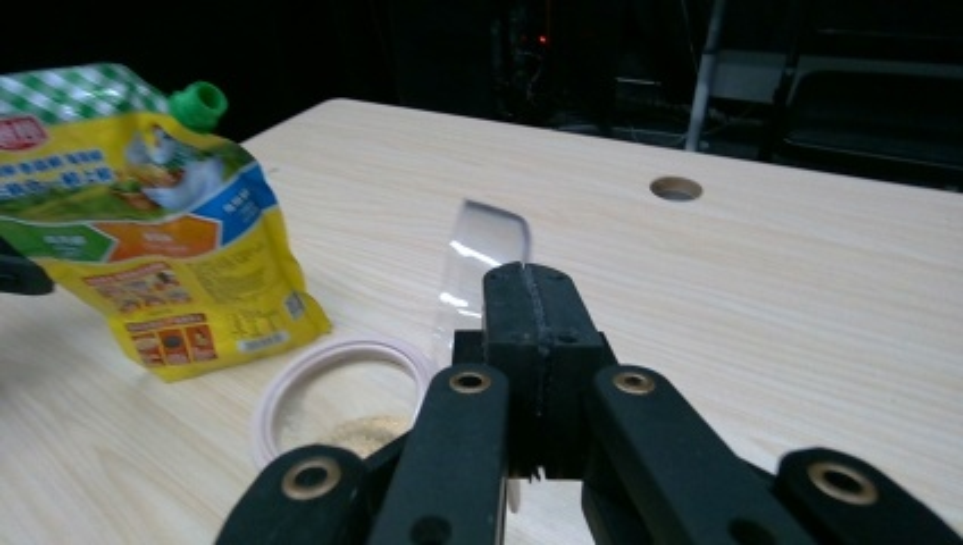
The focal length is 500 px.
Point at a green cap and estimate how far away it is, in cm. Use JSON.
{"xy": [198, 103], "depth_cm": 23.7}
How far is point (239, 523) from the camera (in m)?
0.051
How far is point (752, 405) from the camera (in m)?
0.294
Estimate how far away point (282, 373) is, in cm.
32.8
